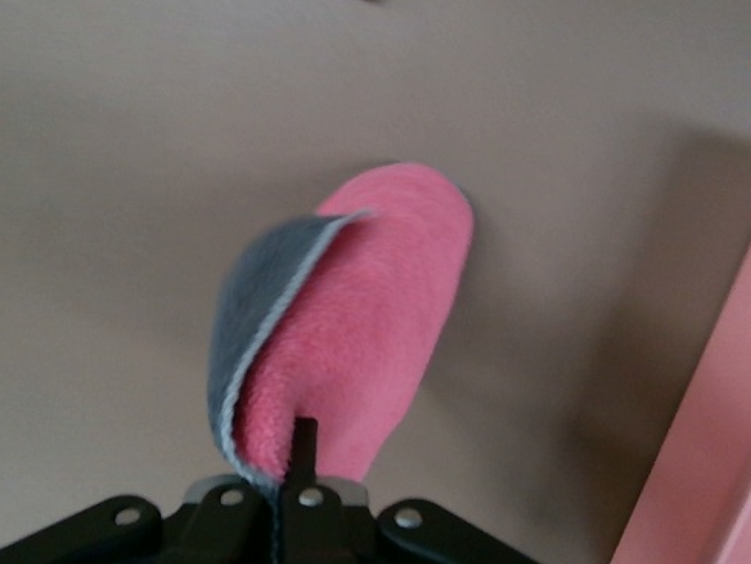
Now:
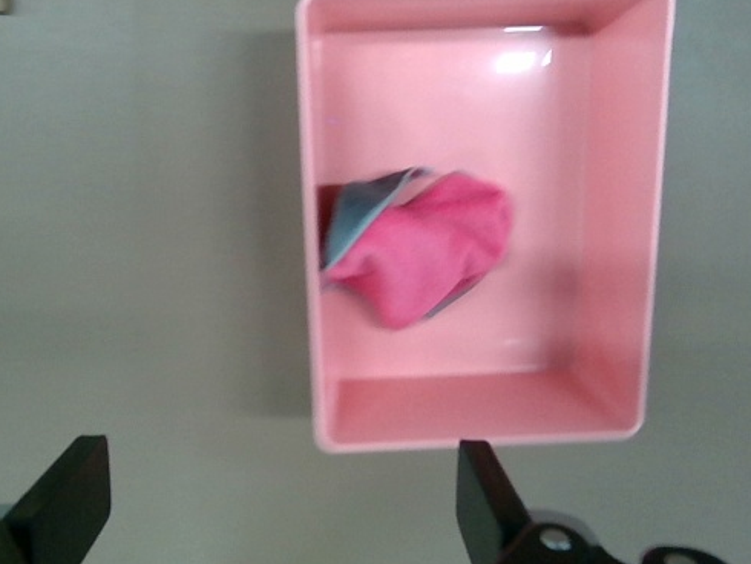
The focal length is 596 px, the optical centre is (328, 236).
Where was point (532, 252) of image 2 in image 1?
out of view
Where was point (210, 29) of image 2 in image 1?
[638, 107]
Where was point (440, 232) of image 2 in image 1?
out of view
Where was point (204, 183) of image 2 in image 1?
[541, 299]
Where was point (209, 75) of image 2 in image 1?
[609, 166]
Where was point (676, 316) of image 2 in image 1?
out of view
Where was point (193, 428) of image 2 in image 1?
out of view
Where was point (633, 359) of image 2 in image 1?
out of view
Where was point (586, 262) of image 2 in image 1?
out of view
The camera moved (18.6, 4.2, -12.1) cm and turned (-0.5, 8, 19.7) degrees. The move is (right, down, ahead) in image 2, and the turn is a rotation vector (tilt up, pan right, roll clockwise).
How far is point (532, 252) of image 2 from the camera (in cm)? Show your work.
In image 1: out of view, so can't triangulate
Depth by eye ~ 51.1 cm
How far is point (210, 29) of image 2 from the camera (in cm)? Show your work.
In image 1: (638, 107)
Lens distortion: small
Corrected for the turn = (638, 107) rotated by (0.5, -8, -19.7) degrees = (483, 30)
Parallax in x = 483 - 210 = 273 px
Pixels from centre = 483 - 328 = 155 px
Depth = (focal length * move right - pixels from centre * move ahead) / parallax = (596 * 18.6 - 155 * (-12.1)) / 273 = (11085.6 - (-1875.5)) / 273 = 12961.1 / 273 = 47.5 cm
